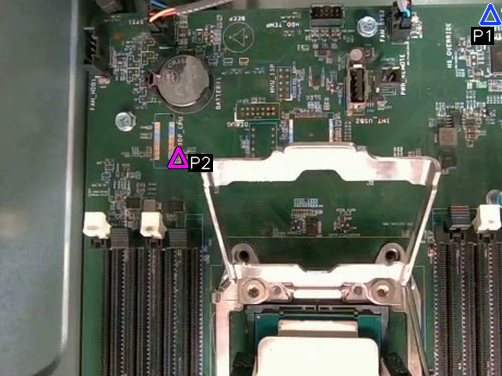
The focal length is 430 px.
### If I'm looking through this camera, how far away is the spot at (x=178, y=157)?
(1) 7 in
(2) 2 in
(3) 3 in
1

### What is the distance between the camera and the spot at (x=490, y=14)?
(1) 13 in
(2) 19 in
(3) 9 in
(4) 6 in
4

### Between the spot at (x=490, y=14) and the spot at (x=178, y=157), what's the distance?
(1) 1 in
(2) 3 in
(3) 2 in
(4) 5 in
4

